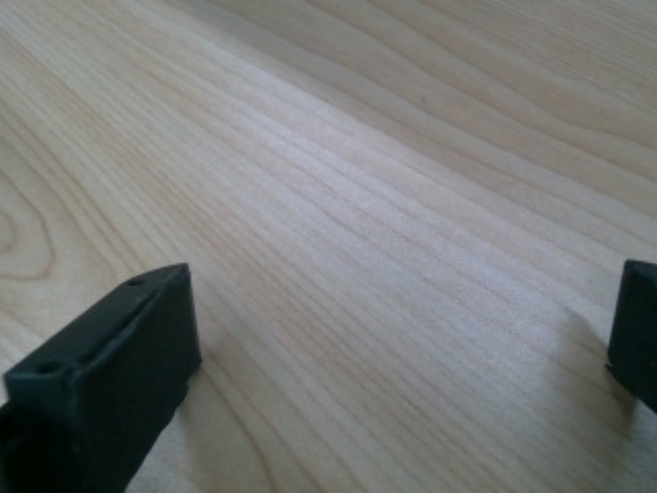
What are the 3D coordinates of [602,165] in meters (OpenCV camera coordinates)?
(0.075, -0.022, 0.116)

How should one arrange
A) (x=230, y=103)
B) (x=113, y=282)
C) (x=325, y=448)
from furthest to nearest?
(x=230, y=103), (x=113, y=282), (x=325, y=448)

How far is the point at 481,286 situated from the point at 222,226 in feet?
0.214

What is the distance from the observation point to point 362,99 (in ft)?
0.434

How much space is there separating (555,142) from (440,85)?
3.8 cm

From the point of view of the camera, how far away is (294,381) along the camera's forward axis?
3.77 inches

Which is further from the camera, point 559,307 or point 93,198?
point 93,198

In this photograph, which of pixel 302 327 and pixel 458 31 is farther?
pixel 458 31

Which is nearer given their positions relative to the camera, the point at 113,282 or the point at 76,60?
the point at 113,282

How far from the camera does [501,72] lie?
0.134 meters

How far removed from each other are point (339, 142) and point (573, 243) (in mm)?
67

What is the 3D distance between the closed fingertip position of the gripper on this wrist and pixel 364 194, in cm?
2.2

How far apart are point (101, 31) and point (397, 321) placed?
5.43 inches

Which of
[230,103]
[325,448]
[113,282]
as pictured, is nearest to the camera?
[325,448]

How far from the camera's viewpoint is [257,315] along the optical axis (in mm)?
103

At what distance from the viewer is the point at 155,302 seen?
0.235 ft

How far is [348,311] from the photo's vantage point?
0.102 metres

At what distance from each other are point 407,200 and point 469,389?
0.049 meters

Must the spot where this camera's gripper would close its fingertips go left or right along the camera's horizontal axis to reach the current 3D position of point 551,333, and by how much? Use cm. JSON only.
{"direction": "right", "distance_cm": 3.2}

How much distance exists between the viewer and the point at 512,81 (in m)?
0.132

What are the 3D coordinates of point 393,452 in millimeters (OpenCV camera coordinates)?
(13, 41, 88)

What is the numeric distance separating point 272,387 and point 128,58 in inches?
4.55

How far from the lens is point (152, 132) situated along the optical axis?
0.132 meters

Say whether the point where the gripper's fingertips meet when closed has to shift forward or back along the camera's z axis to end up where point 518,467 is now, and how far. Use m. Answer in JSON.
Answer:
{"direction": "back", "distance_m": 0.027}

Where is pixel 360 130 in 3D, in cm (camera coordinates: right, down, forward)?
(0.9, -3.3, 12.7)

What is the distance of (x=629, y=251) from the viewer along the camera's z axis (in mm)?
104

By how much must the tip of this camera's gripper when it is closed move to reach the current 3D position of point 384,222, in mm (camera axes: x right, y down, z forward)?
(-3, -12, 1)
